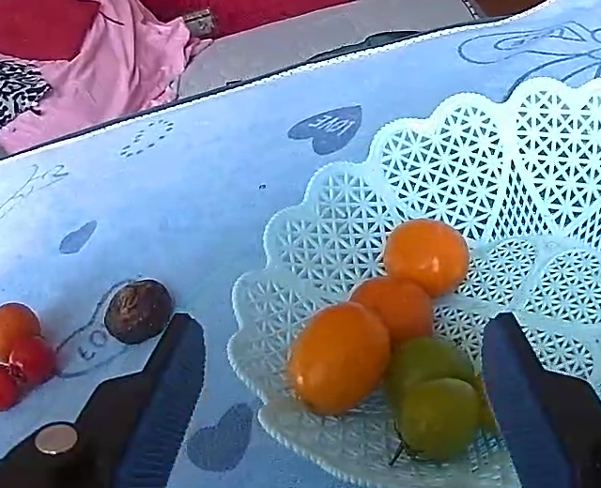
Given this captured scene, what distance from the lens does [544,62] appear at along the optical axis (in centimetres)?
40.5

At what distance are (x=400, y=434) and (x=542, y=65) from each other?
0.331 metres

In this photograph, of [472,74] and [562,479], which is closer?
[562,479]

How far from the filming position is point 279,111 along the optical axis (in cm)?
51.3

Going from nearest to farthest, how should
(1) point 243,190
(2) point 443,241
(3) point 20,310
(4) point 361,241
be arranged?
(2) point 443,241 → (4) point 361,241 → (3) point 20,310 → (1) point 243,190

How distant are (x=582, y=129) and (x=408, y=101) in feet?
0.649

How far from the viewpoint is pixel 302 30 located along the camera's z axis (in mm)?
2049

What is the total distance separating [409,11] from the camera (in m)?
1.882

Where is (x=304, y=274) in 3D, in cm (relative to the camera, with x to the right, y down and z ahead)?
(0.2, 1.5, 27.7)

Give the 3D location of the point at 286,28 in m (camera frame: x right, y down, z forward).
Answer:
(-0.060, -0.839, 2.155)

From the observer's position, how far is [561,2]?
0.499m

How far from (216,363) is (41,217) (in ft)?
0.918

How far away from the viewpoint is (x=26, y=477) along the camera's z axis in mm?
72

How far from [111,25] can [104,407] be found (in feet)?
6.894

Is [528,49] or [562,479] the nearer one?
[562,479]

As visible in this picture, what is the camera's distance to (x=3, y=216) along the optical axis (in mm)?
507

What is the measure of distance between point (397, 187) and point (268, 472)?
0.158 metres

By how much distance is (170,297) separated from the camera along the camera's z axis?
34.4cm

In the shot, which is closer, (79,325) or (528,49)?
(79,325)

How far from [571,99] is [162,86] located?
1.861 metres

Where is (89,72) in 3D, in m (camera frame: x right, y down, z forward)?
(-0.644, -0.502, 1.611)

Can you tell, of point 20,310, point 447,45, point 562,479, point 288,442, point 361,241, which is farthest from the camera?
point 447,45

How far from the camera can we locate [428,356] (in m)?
0.208
